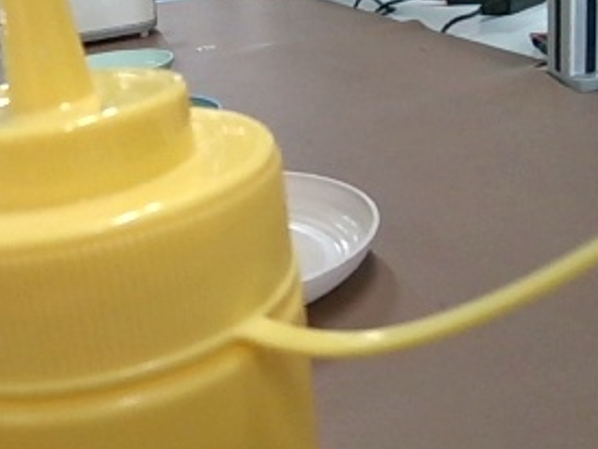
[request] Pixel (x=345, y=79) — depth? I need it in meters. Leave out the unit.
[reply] 0.909
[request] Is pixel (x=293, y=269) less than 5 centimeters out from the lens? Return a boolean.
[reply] false
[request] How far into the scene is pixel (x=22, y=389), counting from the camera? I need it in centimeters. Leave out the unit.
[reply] 9.4
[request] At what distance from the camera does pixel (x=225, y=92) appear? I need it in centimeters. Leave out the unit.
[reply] 91.9
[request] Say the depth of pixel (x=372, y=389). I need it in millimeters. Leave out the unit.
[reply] 353
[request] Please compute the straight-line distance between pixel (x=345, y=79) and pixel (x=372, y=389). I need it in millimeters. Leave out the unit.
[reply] 598
